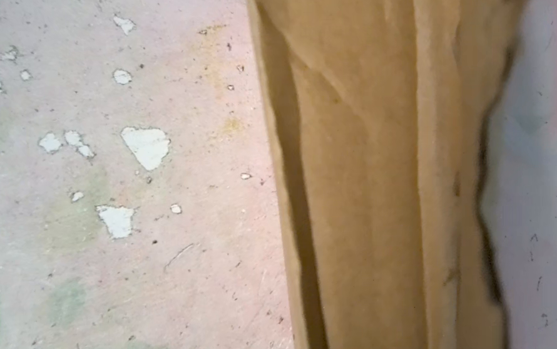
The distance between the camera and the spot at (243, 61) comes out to 235 millimetres.
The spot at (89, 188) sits 226 millimetres from the camera.
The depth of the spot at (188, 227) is 231 millimetres.
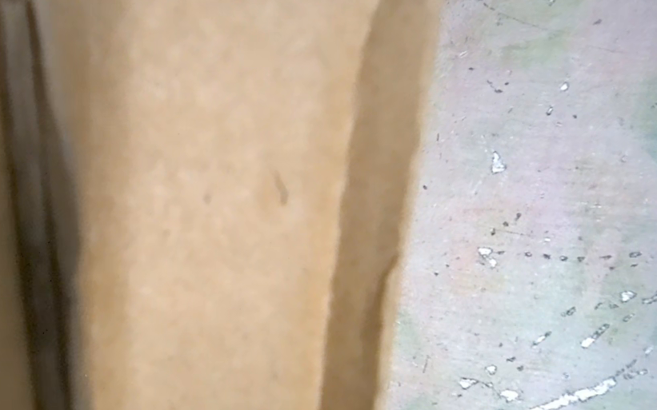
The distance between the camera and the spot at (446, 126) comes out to 224 millimetres.
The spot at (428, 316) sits 221 millimetres from the camera.
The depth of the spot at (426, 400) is 220 millimetres.
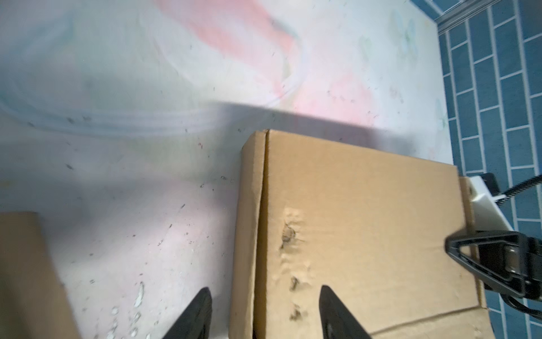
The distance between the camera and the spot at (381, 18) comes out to 372 millimetres.
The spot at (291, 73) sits 236 millimetres from the camera.
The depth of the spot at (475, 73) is 542 millimetres.
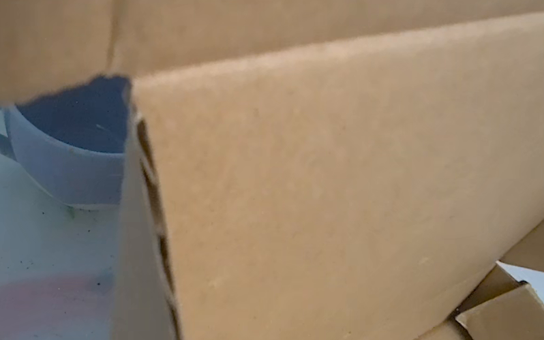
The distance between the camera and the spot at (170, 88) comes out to 61 millimetres.
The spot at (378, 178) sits 117 millimetres from the camera.
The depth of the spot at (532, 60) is 121 millimetres.
